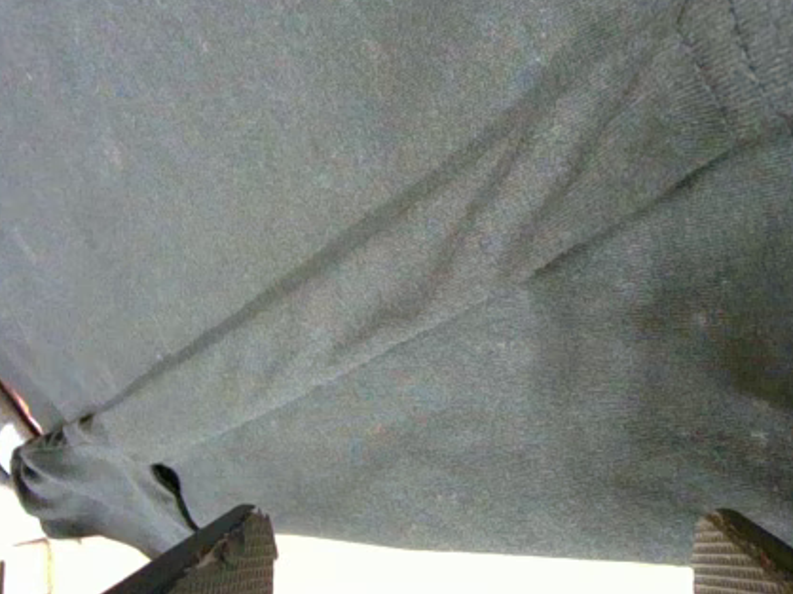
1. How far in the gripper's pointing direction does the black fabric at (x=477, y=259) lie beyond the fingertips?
About 7 centimeters along the axis.
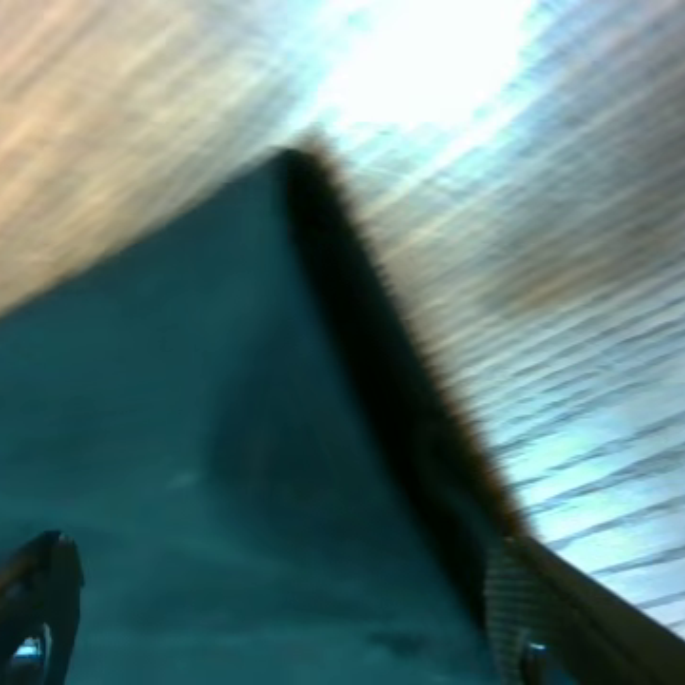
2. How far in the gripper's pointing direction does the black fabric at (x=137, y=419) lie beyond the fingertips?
About 8 centimeters along the axis.
